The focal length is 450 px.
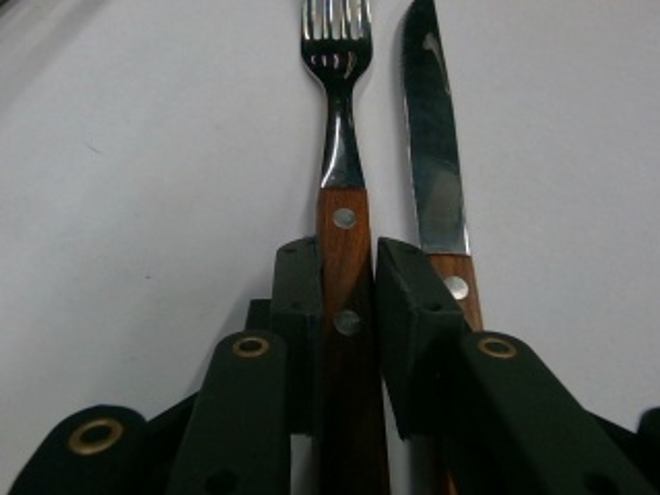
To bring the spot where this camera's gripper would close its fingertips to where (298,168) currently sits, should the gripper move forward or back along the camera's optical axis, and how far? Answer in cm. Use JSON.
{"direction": "forward", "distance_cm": 1.9}

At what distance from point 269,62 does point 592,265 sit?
116mm

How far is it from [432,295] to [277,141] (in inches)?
3.11

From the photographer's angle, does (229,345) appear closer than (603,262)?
Yes

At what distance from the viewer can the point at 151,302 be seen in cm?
11.2

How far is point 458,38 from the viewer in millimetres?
160

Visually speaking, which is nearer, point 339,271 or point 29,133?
point 339,271

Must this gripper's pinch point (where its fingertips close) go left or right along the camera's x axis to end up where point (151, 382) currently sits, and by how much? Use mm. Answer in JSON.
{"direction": "left", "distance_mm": 46}

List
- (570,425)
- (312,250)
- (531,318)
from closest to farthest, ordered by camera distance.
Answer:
(570,425) < (312,250) < (531,318)

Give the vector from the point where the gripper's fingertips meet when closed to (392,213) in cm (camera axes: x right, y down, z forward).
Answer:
(1.4, -1.7, 1.4)

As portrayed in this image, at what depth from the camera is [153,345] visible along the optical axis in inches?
4.25

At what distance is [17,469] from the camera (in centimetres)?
9.5

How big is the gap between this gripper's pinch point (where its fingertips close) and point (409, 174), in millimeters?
40

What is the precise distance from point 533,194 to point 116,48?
0.468ft

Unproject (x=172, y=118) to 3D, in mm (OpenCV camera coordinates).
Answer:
(-49, -40, 137)

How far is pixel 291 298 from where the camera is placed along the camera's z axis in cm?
7.6

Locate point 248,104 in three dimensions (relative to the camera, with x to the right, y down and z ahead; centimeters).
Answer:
(-2.6, -4.6, 14.1)

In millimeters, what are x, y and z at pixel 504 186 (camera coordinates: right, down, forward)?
(51, -18, 134)

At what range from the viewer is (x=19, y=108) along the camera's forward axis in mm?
135

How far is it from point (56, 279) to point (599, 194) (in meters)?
0.154

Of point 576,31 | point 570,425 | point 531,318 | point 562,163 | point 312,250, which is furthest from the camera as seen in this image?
point 576,31

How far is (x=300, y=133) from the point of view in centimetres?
13.8

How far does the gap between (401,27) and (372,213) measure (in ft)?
0.265

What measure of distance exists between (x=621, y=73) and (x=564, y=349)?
10.3 cm

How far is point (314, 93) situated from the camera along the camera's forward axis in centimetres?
14.5

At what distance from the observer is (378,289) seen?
9.1 cm
